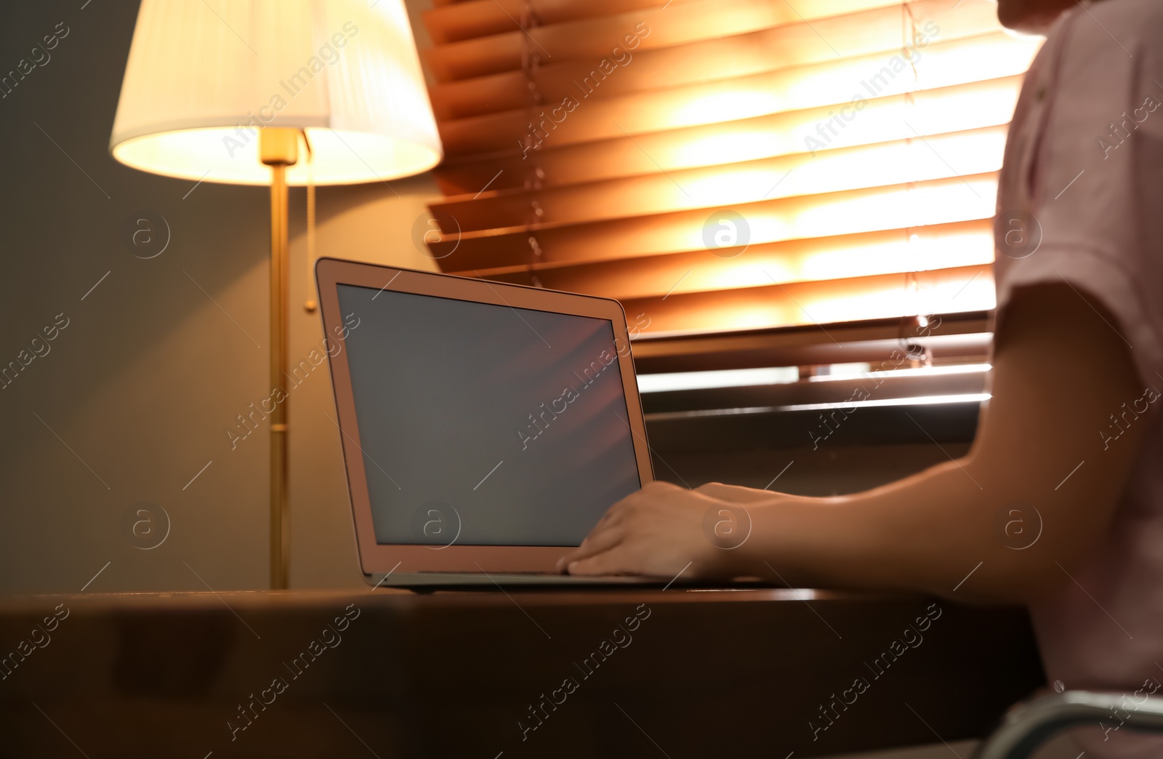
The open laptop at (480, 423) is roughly 26.8cm across.
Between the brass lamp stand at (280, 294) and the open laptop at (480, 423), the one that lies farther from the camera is the brass lamp stand.
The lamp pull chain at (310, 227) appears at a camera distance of 108.0cm.
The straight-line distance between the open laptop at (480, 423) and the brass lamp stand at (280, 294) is 32.8cm.
